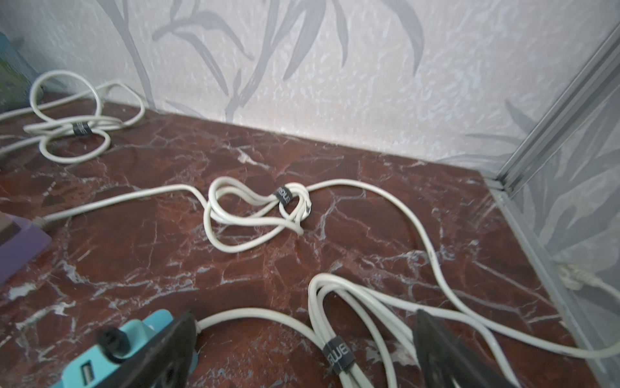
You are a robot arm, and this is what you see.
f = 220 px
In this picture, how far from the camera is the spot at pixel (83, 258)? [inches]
9.8 inches
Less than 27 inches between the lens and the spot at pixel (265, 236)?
yes
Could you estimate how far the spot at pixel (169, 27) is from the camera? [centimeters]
42.6 centimeters
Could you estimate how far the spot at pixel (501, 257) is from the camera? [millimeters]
286 millimeters
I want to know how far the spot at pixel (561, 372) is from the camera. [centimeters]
20.4 centimeters
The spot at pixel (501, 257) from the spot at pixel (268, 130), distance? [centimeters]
43.2 centimeters
